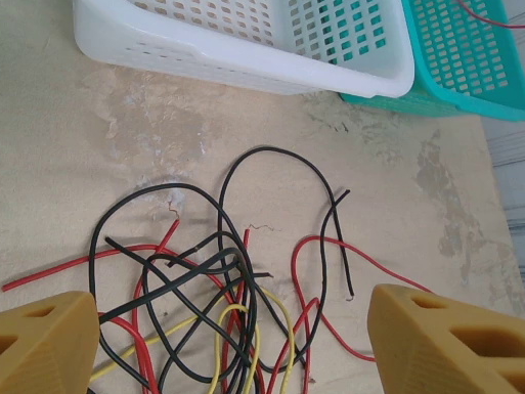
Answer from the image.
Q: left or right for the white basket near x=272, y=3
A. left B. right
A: B. right
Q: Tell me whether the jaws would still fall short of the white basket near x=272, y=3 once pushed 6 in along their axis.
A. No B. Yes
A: B. Yes
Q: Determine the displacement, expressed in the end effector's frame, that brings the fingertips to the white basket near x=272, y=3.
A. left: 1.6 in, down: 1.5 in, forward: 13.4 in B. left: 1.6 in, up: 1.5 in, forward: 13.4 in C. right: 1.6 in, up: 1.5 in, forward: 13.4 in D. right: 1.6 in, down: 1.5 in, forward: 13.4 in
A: C. right: 1.6 in, up: 1.5 in, forward: 13.4 in
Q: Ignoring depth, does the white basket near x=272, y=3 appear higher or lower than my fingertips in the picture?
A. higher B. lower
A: A. higher
